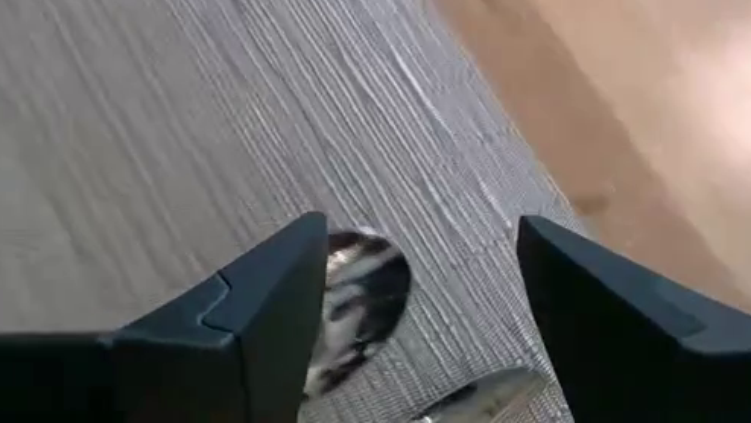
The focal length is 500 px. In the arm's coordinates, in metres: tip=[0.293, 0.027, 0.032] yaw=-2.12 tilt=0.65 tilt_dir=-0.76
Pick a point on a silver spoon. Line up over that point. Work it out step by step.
Silver spoon: pixel (368, 270)
Going straight down, the gripper lands at: (388, 251)
Offset right in the picture ≈ -0.006 m
Offset up in the picture ≈ -0.006 m
Picture right, in the arm's axes = (cos(yaw), sin(yaw)) = (cos(-2.12), sin(-2.12)) = (-0.522, -0.853)
Picture up, in the arm's axes = (-sin(yaw), cos(yaw)) = (0.853, -0.522)
Move = offset right × picture right + offset up × picture up = -0.006 × (-0.522, -0.853) + (-0.006) × (0.853, -0.522) = (-0.002, 0.008) m
Target = tip + move = (0.293, 0.027) + (-0.002, 0.008) = (0.291, 0.035) m
Distance to move = √((-0.002)² + 0.008²) = 0.008 m
Lined up before the move (within 0.02 m)? 0.008 < 0.02, so yes
